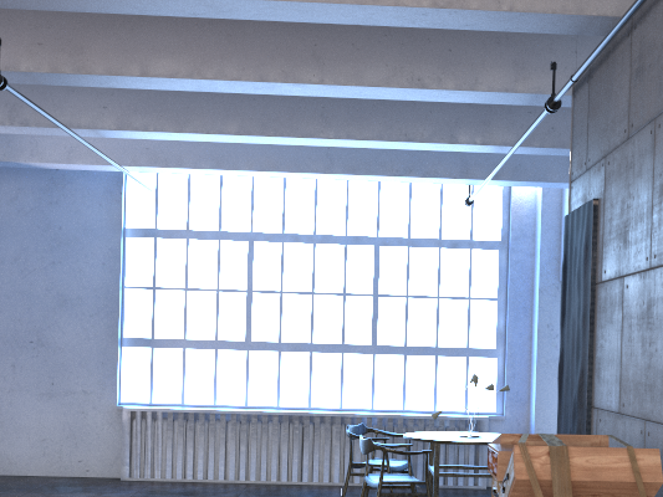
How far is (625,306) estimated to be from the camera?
5427mm

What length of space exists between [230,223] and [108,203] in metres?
1.45

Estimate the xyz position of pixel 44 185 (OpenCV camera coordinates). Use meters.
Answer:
(-3.40, -0.72, 13.50)

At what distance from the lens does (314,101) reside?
9.90m

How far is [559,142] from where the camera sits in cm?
983

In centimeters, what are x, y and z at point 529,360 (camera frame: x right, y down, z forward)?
(240, 136, 1318)

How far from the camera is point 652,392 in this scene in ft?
15.9

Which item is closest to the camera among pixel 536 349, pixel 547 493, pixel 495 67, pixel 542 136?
pixel 547 493

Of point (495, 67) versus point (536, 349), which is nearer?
point (495, 67)

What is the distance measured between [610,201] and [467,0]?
1329mm

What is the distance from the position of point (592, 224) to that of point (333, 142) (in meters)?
4.18

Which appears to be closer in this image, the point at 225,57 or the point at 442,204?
the point at 225,57

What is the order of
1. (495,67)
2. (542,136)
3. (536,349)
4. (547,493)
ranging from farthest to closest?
(536,349)
(542,136)
(495,67)
(547,493)

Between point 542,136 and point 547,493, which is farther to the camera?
point 542,136

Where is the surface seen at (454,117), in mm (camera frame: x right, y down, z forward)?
(1092, -1155, 9865)

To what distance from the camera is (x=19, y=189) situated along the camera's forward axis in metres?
13.5

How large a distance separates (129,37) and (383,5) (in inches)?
99.3

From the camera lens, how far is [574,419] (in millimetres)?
6309

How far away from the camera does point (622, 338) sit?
5441mm

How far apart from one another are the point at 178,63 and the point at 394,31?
5.00ft

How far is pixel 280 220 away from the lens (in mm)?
13521

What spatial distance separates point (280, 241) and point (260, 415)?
2.12m

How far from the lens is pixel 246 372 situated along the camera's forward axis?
13.4 meters
